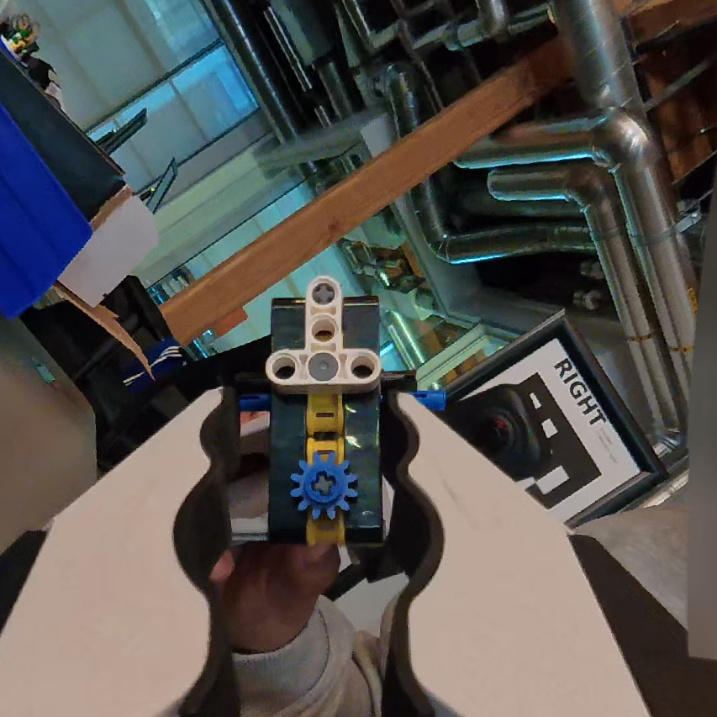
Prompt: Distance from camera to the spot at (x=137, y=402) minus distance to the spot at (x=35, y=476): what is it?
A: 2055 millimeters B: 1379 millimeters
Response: B

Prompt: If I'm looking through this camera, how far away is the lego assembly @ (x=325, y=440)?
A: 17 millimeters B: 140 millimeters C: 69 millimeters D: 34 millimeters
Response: B

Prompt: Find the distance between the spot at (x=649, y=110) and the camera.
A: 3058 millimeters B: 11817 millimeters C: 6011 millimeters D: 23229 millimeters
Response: A

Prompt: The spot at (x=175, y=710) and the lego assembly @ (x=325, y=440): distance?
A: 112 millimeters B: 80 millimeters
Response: B

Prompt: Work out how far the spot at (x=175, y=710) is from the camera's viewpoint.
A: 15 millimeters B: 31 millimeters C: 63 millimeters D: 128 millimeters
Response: C

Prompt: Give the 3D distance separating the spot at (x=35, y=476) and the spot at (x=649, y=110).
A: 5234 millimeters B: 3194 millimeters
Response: B

